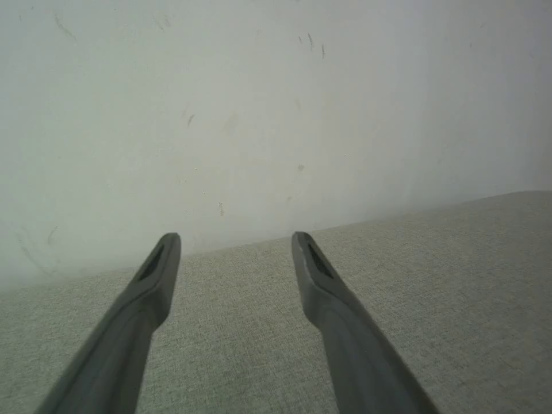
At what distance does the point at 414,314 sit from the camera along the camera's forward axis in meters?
0.205

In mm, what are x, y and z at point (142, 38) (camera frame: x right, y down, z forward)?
(-145, -185, 289)

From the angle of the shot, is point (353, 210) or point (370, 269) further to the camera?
point (353, 210)

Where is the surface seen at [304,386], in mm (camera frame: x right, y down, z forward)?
(15, 96, 155)

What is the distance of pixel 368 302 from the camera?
0.218m

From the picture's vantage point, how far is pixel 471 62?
466 millimetres

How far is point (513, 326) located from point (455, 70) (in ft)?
1.368

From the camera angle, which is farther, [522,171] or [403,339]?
[522,171]

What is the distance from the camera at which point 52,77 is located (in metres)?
0.271

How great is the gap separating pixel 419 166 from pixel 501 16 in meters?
0.258

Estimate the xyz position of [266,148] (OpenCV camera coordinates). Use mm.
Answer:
(-14, -82, 398)

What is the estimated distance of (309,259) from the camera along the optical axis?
0.290ft

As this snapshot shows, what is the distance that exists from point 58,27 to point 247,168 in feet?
0.871

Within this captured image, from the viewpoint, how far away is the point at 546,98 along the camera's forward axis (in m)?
0.568

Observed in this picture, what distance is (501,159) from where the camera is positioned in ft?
1.948

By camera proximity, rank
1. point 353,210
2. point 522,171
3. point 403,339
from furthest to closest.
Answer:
point 522,171 > point 353,210 > point 403,339

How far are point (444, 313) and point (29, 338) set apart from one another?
29.9 centimetres

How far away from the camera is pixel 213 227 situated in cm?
42.0

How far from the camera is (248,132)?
0.379m

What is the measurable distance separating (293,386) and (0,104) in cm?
38.2

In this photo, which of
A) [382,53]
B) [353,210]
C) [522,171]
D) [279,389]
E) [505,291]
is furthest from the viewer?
[522,171]

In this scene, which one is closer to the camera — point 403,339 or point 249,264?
point 403,339

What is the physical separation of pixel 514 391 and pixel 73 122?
42.6cm
